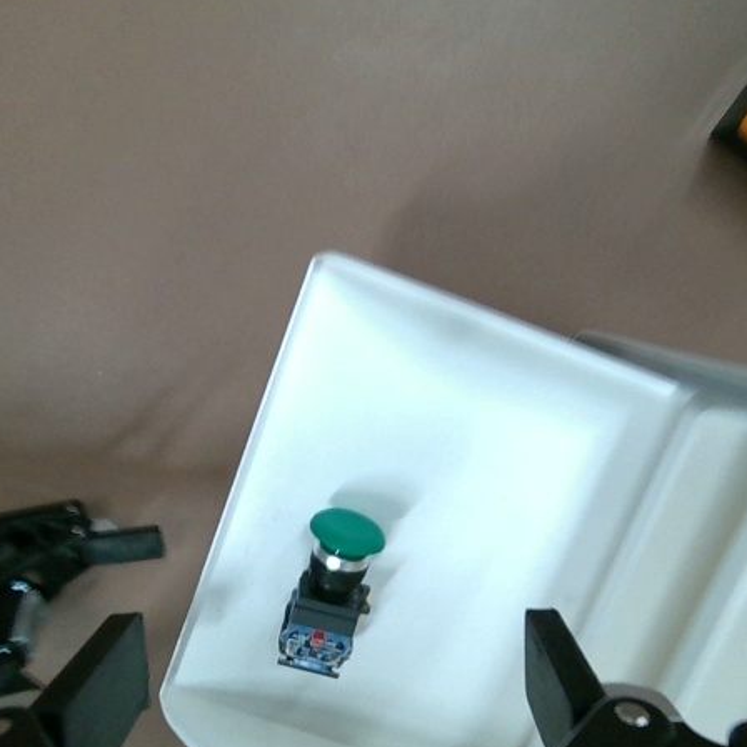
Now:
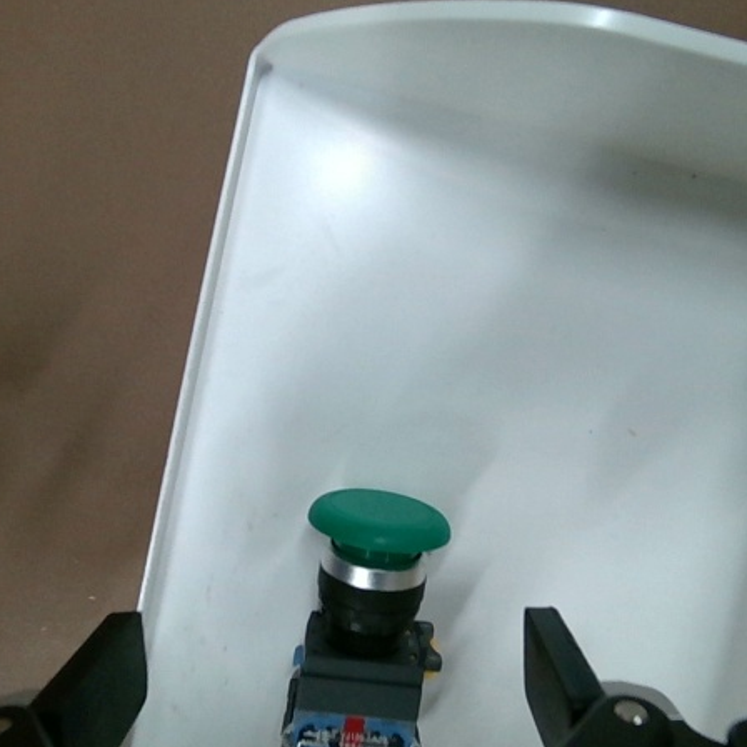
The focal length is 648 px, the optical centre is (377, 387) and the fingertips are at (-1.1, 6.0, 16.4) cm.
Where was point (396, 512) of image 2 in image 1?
[357, 530]
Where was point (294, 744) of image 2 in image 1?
[286, 639]
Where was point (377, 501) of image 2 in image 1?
[348, 521]
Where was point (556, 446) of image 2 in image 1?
[455, 501]
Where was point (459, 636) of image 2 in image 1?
[382, 595]
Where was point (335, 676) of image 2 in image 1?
[313, 609]
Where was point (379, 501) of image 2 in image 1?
[349, 521]
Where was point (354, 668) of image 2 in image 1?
[323, 606]
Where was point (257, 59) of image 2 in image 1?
[316, 260]
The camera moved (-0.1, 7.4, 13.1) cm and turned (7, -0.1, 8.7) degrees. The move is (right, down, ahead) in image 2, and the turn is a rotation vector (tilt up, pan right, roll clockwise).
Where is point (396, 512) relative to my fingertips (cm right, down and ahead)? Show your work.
Match in image 1: (357, 530)
Lens distortion: small
Without the rotation = (357, 530) rotated by (-7, 0.1, -8.7) degrees = (386, 617)
Parallax in y = 617 − 512 = 105 px
Pixels from centre = 617 − 387 = 230 px
Depth = (focal length × move down − pixels from centre × move ahead) ÷ parallax = (648 × 7.4 − 230 × 13.1) ÷ 105 = (4795.2 − 3013) ÷ 105 = 1782.2 ÷ 105 = 17.0 cm
Right of the camera = (x − centre x) × depth ÷ focal length = (396 − 377) × 17.0 ÷ 648 = 0.5 cm
Down from the camera = (y − centre y) × depth ÷ focal length = (512 − 387) × 17.0 ÷ 648 = 3.3 cm
From the fingertips = (right, down, depth) − fingertips = (0.5, 3.3, 17.0) − (-1.1, 6.0, 16.4) = (1.6, -2.7, 0.6) cm
Between the fingers? no
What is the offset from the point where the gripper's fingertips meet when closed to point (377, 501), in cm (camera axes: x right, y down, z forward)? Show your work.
Match in image 1: (348, 521)
Lens distortion: small
Without the rotation = (348, 521) rotated by (-7, 0.1, -8.7) degrees = (376, 609)
Parallax in y = 609 − 501 = 108 px
Pixels from centre = 609 − 387 = 222 px
Depth = (focal length × move down − pixels from centre × move ahead) ÷ parallax = (648 × 7.4 − 222 × 13.1) ÷ 108 = (4795.2 − 2908.2) ÷ 108 = 1887 ÷ 108 = 17.5 cm
Right of the camera = (x − centre x) × depth ÷ focal length = (377 − 377) × 17.5 ÷ 648 = 0.0 cm
Down from the camera = (y − centre y) × depth ÷ focal length = (501 − 387) × 17.5 ÷ 648 = 3.1 cm
From the fingertips = (right, down, depth) − fingertips = (0.0, 3.1, 17.5) − (-1.1, 6.0, 16.4) = (1.1, -2.9, 1.1) cm
Between the fingers? no
